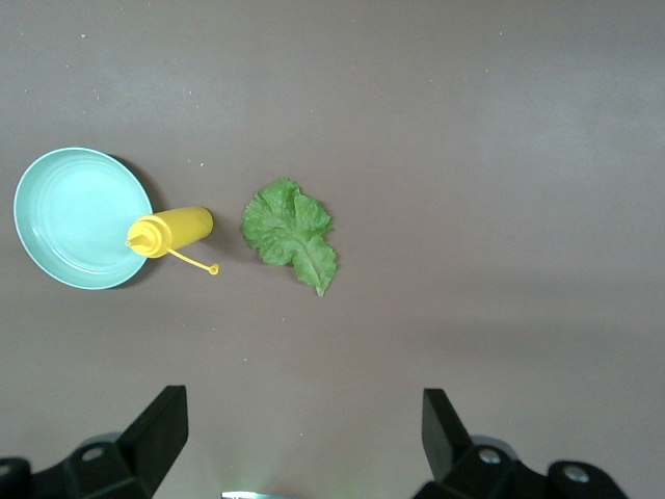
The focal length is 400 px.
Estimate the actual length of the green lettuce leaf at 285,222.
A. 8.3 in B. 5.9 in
B

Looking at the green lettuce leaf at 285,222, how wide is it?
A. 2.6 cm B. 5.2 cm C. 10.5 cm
C

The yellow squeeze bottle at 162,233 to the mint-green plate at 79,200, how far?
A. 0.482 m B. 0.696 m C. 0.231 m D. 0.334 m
C

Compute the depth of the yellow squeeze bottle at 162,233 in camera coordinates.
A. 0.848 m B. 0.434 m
B

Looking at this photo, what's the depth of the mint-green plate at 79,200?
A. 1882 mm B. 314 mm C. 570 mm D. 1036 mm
C

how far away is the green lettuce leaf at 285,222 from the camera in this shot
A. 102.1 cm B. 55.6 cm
B

